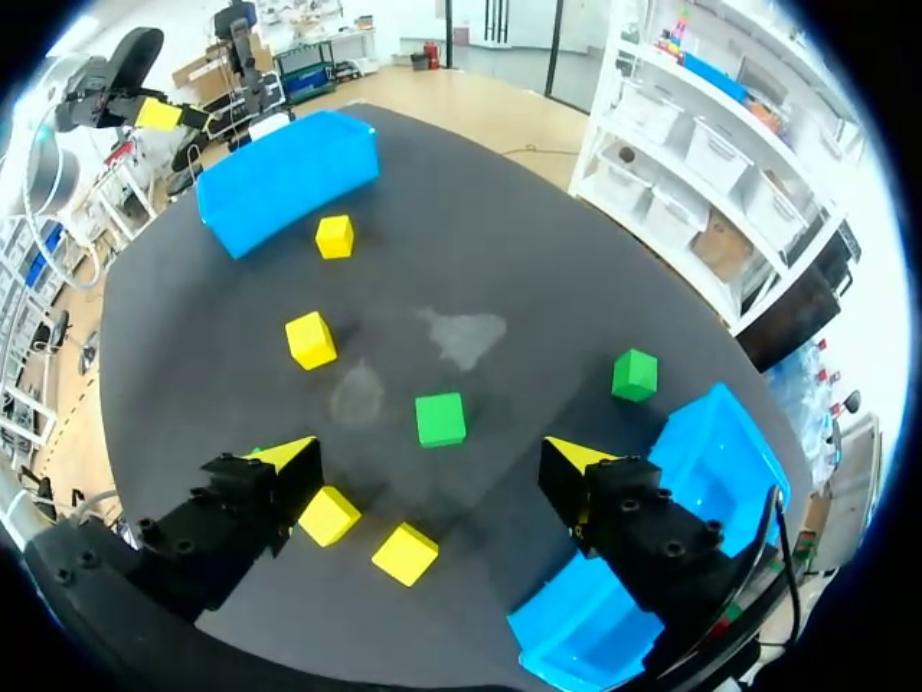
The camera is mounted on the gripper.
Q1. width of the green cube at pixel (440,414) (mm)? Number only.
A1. 29

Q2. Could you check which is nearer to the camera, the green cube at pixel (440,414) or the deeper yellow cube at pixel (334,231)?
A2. green cube

